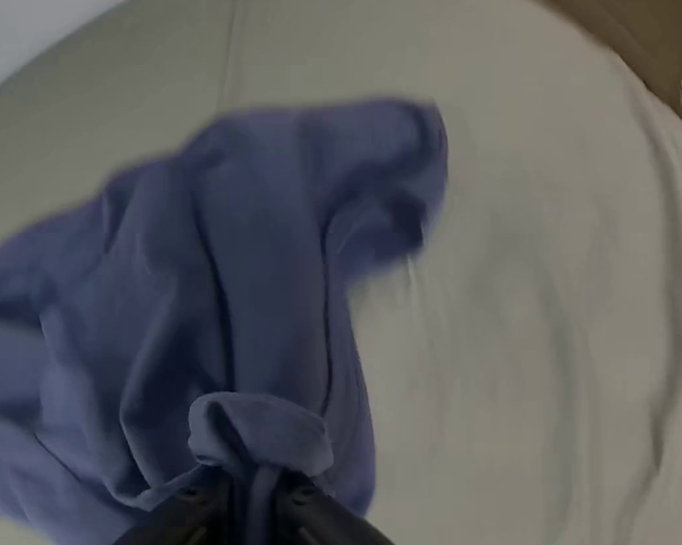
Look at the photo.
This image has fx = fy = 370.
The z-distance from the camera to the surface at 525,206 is 0.171 m.
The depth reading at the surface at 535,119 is 0.197 m.
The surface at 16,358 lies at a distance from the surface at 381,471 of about 0.211 m.
